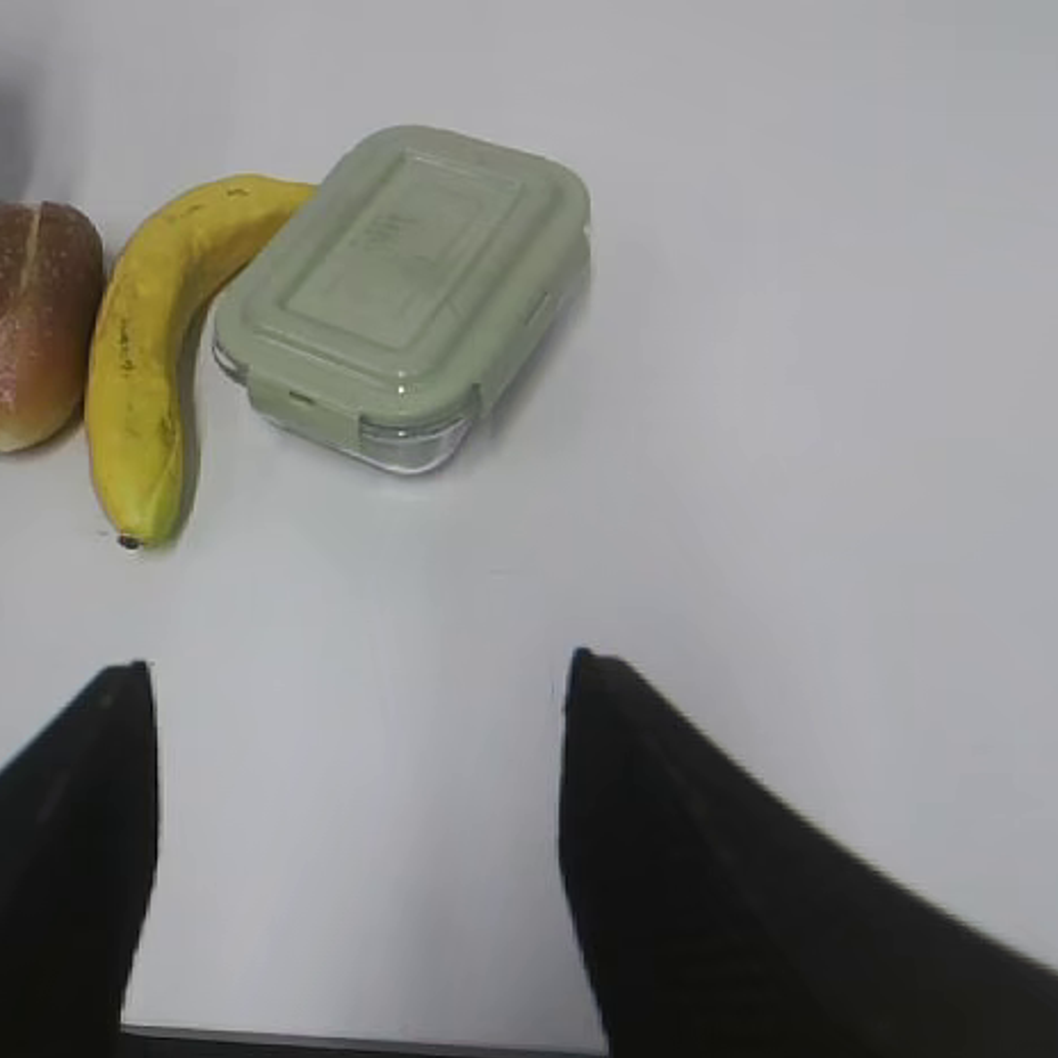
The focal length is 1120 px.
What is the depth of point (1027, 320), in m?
0.437
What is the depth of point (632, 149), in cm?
51.8
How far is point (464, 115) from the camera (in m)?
0.544
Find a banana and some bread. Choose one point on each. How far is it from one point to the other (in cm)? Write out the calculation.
Banana: pixel (213, 229), depth ≈ 46.4 cm
Bread: pixel (14, 274), depth ≈ 41.7 cm
Gap in the image plane ≈ 7.3 cm
Depth gap = 46.4 - 41.7 = 4.7 cm
Total distance = √(gap in the image plane² + depth gap²) = √(7.3² + 4.7²) = 8.7 cm
